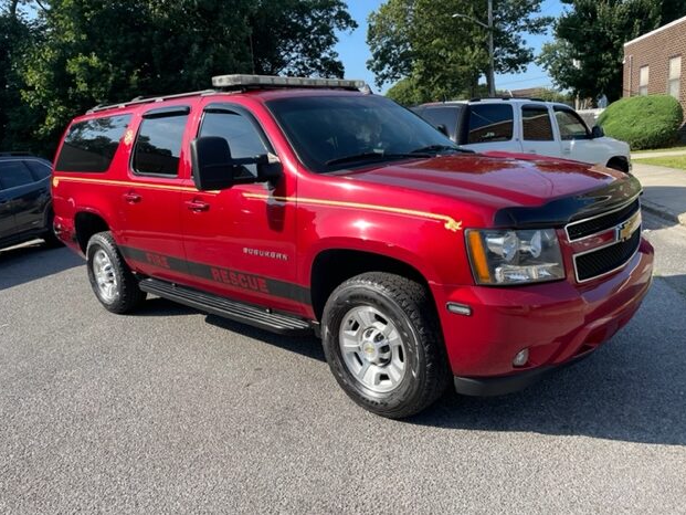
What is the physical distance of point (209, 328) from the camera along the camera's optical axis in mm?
5289

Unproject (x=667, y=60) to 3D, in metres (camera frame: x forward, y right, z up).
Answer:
(21.56, 11.85, 7.20)

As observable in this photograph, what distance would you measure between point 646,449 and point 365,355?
155 centimetres

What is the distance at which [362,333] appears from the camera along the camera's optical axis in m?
3.50

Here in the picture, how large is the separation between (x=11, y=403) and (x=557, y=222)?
3733 mm

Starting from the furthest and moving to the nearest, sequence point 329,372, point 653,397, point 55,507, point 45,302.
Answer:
1. point 45,302
2. point 329,372
3. point 653,397
4. point 55,507

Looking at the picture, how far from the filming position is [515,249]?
2905 millimetres

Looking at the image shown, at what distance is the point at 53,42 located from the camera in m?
18.9

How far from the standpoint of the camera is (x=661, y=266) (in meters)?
6.14

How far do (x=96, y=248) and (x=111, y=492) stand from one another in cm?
336

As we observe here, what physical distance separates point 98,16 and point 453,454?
1955 centimetres

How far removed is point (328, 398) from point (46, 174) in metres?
8.86

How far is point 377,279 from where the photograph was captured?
3.32 metres

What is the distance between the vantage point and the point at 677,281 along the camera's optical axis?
18.3 ft

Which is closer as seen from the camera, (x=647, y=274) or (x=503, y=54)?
(x=647, y=274)

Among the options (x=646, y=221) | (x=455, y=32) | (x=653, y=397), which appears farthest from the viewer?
(x=455, y=32)

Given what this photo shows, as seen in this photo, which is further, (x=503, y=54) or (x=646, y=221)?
(x=503, y=54)

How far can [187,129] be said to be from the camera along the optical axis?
14.9 ft

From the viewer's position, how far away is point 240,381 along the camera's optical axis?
4145mm

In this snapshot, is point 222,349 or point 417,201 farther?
point 222,349

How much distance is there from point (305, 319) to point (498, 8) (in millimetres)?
43386

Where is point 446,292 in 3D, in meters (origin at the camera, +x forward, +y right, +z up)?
(3.01, 0.53, -0.18)

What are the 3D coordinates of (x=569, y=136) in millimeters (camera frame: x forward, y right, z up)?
(8908, 3410, 1821)
